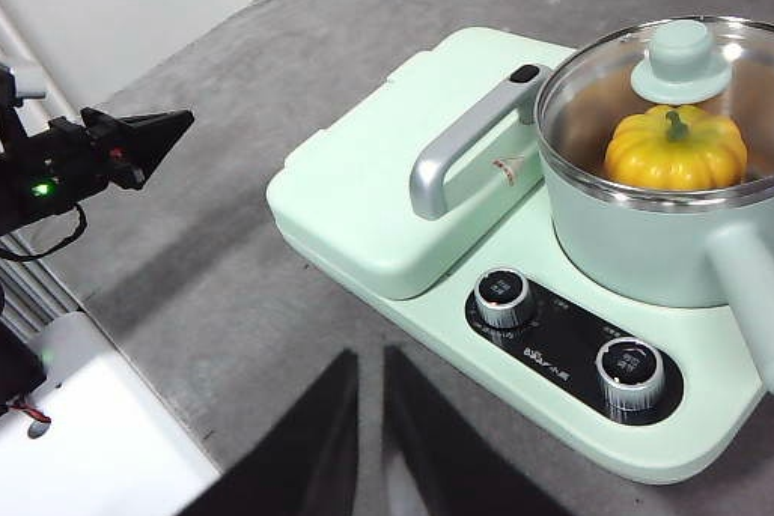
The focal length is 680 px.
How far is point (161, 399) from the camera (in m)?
0.526
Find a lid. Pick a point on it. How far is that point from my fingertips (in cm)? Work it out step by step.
Where the fingertips would meet: pixel (372, 371), depth ≈ 12.3 cm
Lid: pixel (749, 78), depth ≈ 40.2 cm
Ahead = object depth − fingertip depth = 40.2 − 12.3 = 27.9 cm
Right of the fingertips ≈ 22.4 cm
Down from the fingertips ≈ -10.6 cm
Distance = √(ahead² + right² + down²) = √(27.9² + 22.4² + (-10.6)²) = 37.3 cm
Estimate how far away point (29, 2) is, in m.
1.398
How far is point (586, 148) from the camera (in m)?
0.439
